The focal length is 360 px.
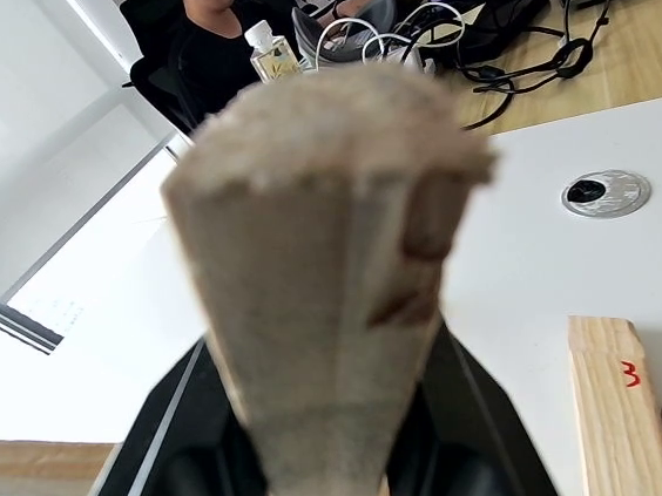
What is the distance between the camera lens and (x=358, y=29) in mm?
624

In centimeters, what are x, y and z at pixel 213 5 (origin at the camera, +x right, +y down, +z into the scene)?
(-34.5, -71.0, 107.3)

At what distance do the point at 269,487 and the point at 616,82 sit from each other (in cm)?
52.5

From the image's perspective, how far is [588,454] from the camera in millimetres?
173

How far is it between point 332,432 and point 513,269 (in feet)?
0.90

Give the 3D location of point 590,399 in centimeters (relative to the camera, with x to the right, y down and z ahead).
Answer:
(13.9, 8.1, 18.8)

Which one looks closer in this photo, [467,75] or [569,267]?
[569,267]

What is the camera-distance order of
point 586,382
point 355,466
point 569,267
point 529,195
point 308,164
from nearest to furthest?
point 308,164, point 355,466, point 586,382, point 569,267, point 529,195

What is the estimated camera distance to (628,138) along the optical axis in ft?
1.08

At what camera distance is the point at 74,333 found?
0.59 meters

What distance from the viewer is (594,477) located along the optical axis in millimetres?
166

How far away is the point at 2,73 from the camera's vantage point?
1311 millimetres

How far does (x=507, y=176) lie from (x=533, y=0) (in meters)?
0.45

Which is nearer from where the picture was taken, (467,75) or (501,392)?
(501,392)

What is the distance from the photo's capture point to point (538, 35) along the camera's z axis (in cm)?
55.7

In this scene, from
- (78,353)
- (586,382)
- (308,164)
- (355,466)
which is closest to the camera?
(308,164)

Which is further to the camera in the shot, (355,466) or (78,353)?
(78,353)

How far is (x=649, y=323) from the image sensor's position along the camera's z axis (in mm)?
221

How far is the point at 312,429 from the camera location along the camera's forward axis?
0.202 feet

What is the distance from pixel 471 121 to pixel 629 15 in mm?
254

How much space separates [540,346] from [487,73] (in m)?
0.45

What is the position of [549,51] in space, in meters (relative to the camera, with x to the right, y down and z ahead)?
(0.306, -0.275, 0.512)

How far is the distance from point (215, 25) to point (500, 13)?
2.804 ft
